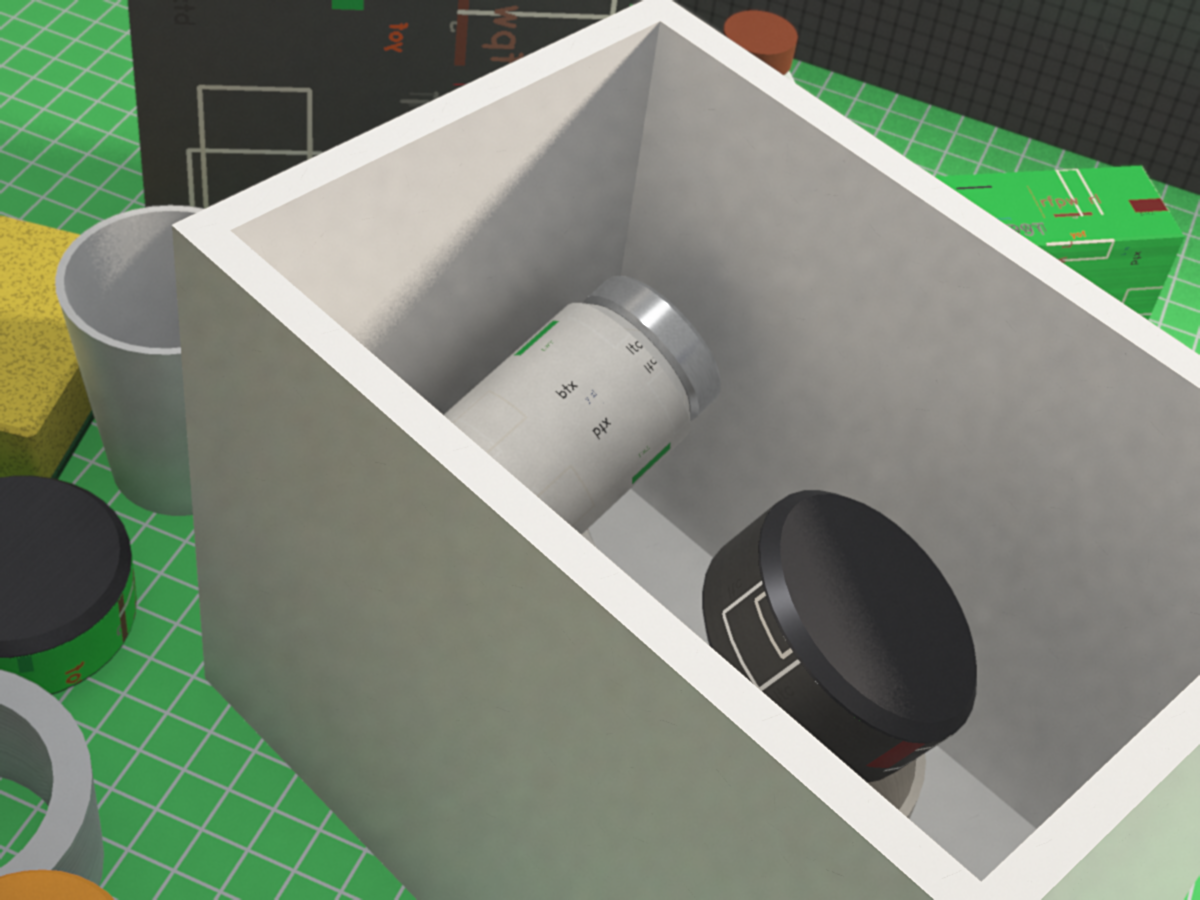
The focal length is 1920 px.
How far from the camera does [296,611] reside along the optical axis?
61.6 centimetres

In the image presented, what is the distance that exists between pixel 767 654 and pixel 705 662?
80 mm

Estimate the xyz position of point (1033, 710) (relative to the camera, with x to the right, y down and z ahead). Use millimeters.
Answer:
(151, 91, 670)

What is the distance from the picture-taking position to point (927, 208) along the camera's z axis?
0.594m

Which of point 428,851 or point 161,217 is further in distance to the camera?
point 161,217

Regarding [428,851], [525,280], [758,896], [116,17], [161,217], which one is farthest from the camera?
[116,17]

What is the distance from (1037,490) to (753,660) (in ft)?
0.427

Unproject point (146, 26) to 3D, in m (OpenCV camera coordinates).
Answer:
(-0.178, -0.166, 0.753)

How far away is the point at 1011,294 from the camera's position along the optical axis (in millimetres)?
586

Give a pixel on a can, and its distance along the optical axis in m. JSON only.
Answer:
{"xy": [844, 629], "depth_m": 0.547}

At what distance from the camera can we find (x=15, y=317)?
2.522ft

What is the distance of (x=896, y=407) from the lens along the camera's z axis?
0.648 metres

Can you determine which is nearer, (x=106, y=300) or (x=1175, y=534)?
(x=1175, y=534)

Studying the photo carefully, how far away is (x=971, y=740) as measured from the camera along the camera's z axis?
704 millimetres

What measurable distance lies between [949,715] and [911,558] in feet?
0.182

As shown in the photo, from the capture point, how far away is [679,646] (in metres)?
0.466

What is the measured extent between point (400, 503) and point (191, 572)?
24.2 centimetres

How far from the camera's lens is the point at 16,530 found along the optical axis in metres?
0.703
